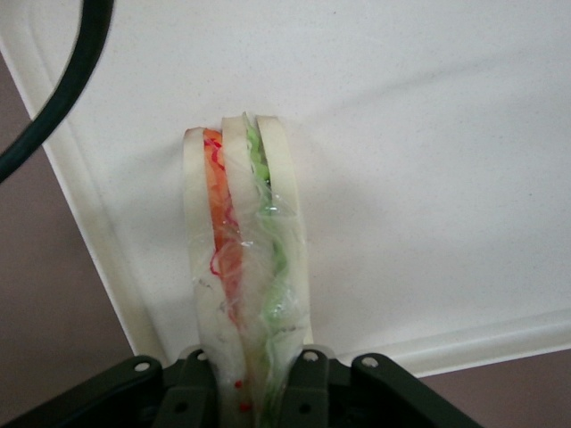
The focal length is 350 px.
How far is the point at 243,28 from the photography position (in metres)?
0.168

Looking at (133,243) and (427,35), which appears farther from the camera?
(133,243)

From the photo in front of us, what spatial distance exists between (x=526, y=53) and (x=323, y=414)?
0.189 m

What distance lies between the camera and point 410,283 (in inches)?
8.03

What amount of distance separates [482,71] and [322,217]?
0.109 meters

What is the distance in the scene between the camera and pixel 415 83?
174 mm

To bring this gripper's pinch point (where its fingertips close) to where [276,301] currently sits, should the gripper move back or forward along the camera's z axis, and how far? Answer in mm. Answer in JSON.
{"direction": "back", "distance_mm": 47}

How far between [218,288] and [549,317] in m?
0.206

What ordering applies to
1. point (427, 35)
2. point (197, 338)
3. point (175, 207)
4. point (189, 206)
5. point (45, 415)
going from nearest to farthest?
point (45, 415)
point (189, 206)
point (427, 35)
point (175, 207)
point (197, 338)

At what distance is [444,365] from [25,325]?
268 mm

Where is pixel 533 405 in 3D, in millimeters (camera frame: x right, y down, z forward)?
(161, 122, 226)

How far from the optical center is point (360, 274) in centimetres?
20.3

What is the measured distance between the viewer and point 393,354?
217mm

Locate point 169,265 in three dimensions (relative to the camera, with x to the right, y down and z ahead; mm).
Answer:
(-70, 28, 204)

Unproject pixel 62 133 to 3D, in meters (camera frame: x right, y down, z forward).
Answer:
(-0.119, -0.045, 0.182)

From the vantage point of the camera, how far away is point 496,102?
0.575 feet

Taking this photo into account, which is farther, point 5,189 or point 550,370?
point 550,370

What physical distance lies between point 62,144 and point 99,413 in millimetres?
146

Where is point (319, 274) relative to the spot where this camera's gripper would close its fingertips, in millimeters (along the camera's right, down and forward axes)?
(31, -20, 40)

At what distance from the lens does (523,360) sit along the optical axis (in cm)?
21.7

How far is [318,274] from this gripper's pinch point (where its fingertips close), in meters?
0.054

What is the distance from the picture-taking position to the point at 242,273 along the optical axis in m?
0.119

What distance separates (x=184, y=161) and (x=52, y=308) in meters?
0.152

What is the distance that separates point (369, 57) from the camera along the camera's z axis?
171mm

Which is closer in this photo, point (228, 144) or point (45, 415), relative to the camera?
point (45, 415)

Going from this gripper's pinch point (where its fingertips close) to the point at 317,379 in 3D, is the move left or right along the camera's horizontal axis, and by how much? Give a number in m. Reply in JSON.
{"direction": "right", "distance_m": 0.021}

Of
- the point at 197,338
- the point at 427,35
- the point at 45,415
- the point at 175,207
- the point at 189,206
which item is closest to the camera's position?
the point at 45,415
